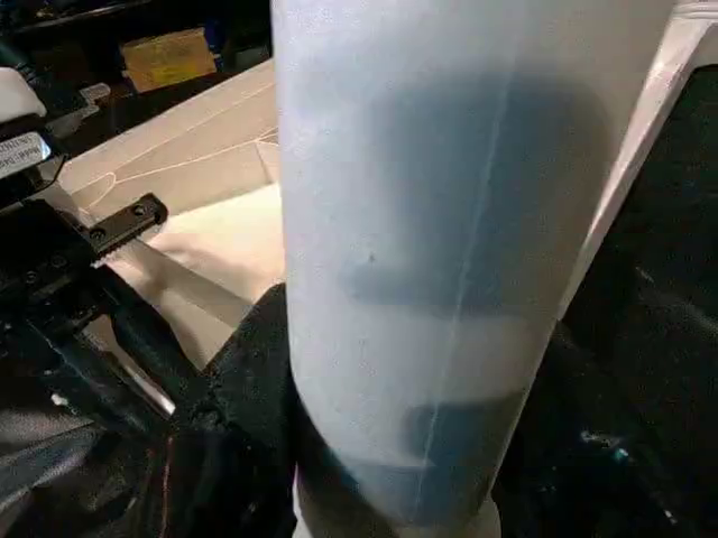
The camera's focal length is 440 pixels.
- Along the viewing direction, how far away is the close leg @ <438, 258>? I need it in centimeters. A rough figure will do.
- 5 centimeters
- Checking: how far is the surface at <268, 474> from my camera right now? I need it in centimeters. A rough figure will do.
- 6 centimeters
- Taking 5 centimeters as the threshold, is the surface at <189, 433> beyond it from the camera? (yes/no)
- Yes
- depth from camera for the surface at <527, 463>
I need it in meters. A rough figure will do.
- 0.07 meters
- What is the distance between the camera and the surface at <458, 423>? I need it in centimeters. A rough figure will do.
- 6 centimeters
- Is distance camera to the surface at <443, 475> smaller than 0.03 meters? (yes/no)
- No
